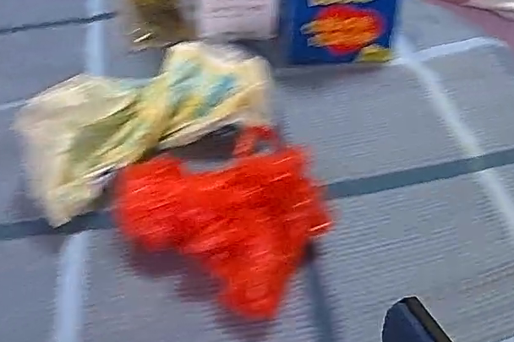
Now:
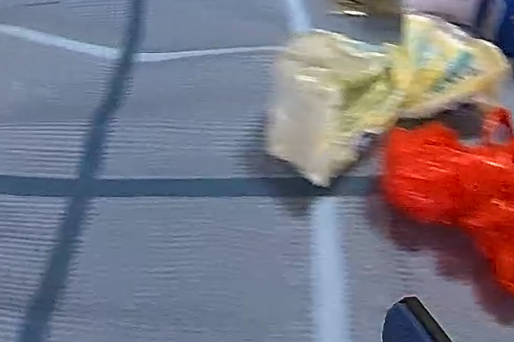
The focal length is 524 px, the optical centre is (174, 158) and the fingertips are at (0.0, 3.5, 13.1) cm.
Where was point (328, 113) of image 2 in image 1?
[58, 159]
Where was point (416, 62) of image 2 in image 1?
[174, 92]
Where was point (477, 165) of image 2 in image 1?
[192, 191]
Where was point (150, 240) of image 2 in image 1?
out of view
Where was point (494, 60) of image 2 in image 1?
[253, 78]
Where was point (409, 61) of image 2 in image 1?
[162, 93]
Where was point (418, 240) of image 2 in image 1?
[157, 266]
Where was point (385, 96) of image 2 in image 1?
[132, 132]
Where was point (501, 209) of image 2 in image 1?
[226, 230]
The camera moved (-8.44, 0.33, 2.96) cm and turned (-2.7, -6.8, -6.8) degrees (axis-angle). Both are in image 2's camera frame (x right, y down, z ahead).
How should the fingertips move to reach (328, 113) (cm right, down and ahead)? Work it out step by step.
Match in image 1: (58, 159)
Lens distortion: small
Without the rotation = (58, 159) rotated by (2.7, 6.8, 6.8) degrees = (124, 125)
Disparity in x = 124 - 328 = -204 px
Pixels from centre = 124 - 174 = -50 px
Depth = (focal length * move right - pixels from centre * move ahead) / disparity = (524 * (-8.44) - (-50) * 2.96) / (-204) = (-4422.56 - (-148)) / (-204) = -4274.56 / (-204) = 21.0 cm
Right of the camera: about 6.3 cm
Down from the camera: about -1.8 cm
Offset = (right, down, depth) - fingertips = (6.3, -1.8, 21.0) - (0.0, 3.5, 13.1) = (6.3, -5.3, 7.9) cm
Between the fingers? no
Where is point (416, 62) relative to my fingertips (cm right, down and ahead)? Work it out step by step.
Match in image 1: (174, 92)
Lens distortion: too large to triangulate
Depth by eye: about 23.7 cm
Right of the camera: about 12.0 cm
Down from the camera: about -4.8 cm
Offset = (right, down, depth) - fingertips = (12.0, -4.8, 23.7) - (0.0, 3.5, 13.1) = (12.0, -8.3, 10.6) cm
Between the fingers? no
